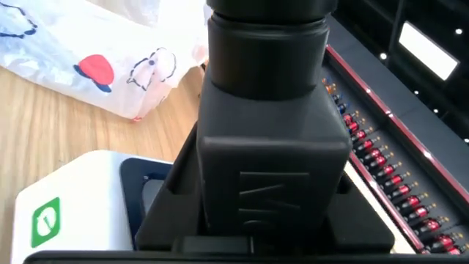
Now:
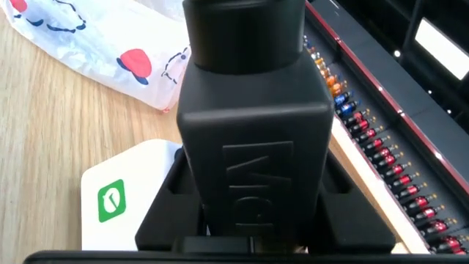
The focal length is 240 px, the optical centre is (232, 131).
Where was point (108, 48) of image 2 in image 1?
[64, 54]
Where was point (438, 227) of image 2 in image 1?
[431, 226]
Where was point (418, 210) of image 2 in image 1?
[411, 209]
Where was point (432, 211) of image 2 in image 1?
[424, 210]
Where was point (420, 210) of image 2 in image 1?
[412, 210]
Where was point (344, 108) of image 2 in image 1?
hidden
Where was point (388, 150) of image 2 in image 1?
[378, 151]
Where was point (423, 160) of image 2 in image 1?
[412, 160]
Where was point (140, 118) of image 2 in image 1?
[106, 128]
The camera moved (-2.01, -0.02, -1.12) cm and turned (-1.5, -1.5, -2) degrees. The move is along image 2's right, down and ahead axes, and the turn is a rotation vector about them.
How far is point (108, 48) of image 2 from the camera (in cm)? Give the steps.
Match in image 1: (64, 54)
Lens distortion: small
Corrected for the turn = (64, 54) rotated by (1.5, 1.5, 2) degrees = (75, 43)
Parallax in x = 75 - 108 = -33 px
Pixels from centre = 75 - 232 = -157 px
Depth = (focal length · move right - pixels from centre · move ahead) / parallax = (240 · (-2.01) - (-157) · (-1.12)) / (-33) = (-482.4 - 175.84) / (-33) = -658.24 / (-33) = 19.9 cm
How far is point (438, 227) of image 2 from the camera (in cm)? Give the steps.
Match in image 1: (431, 226)
Lens distortion: small
Corrected for the turn = (431, 226) rotated by (1.5, 1.5, 2) degrees = (436, 228)
Parallax in x = 436 - 438 = -2 px, too small to triangulate
Depth ≈ 148.4 cm
